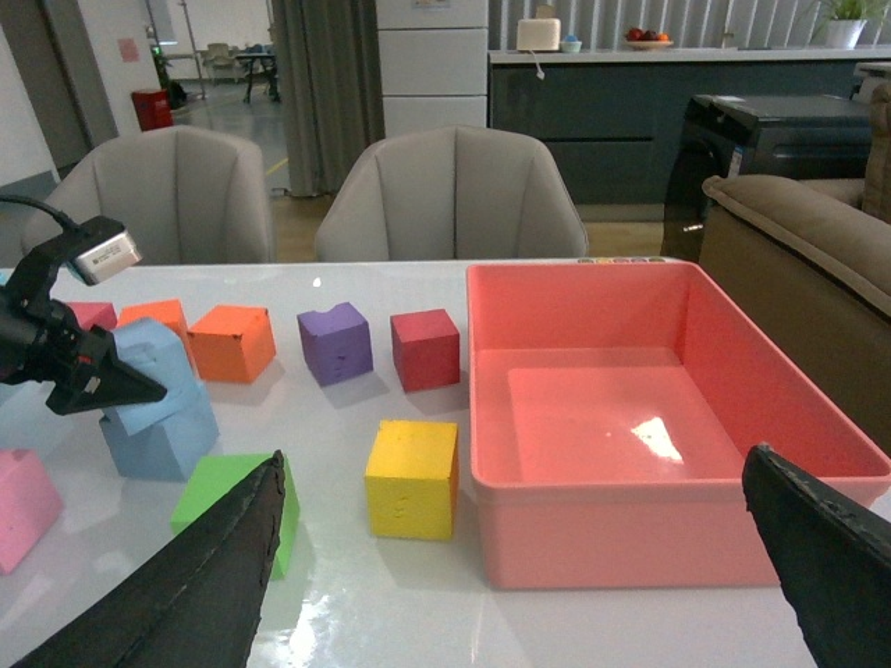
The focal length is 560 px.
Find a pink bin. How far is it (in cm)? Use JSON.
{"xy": [627, 514], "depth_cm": 32.2}
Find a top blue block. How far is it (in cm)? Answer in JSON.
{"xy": [148, 354], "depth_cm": 41.4}
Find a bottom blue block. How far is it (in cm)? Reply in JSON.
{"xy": [164, 443], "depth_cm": 43.9}
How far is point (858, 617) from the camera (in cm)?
7.5
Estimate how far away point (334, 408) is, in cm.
55.3
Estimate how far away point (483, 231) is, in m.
1.051
